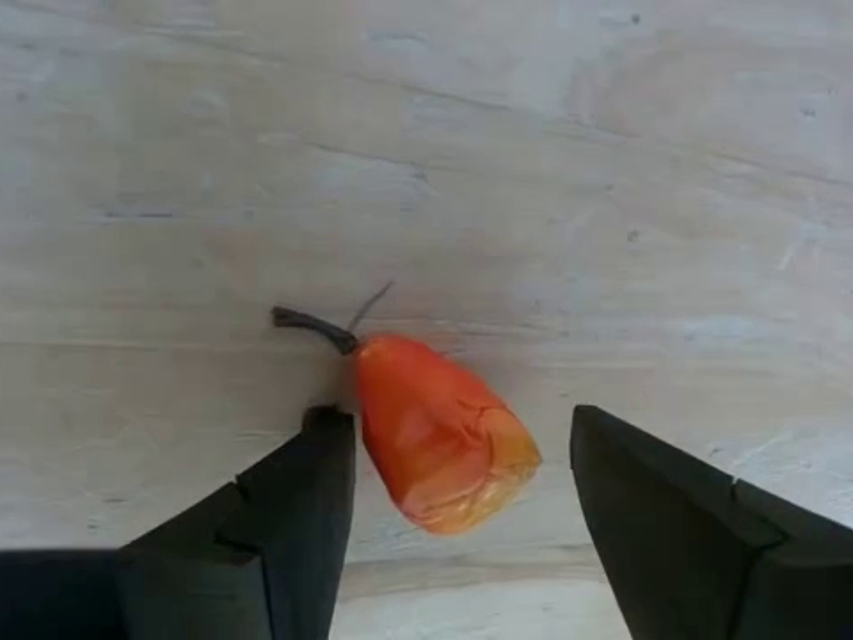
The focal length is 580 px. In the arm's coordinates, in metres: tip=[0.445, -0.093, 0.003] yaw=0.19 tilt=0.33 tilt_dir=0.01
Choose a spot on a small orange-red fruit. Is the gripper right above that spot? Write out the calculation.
Small orange-red fruit: pixel (439, 436)
Spot straight below the gripper: (457, 426)
Gap right in the image ≈ -0.009 m
Gap up in the image ≈ 0.009 m
Image right, in the arm's axes = (cos(yaw), sin(yaw)) = (cos(0.19), sin(0.19)) = (0.982, 0.189)
Image up, in the arm's axes = (-sin(yaw), cos(yaw)) = (-0.189, 0.982)
Move = gap right × image right + gap up × image up = -0.009 × (0.982, 0.189) + 0.009 × (-0.189, 0.982) = (-0.011, 0.007) m
New position = tip + move = (0.445, -0.093) + (-0.011, 0.007) = (0.434, -0.086) m
Distance to move = √((-0.011)² + 0.007²) = 0.013 m
Lined up (within 0.02 m)? 0.013 < 0.02, so yes
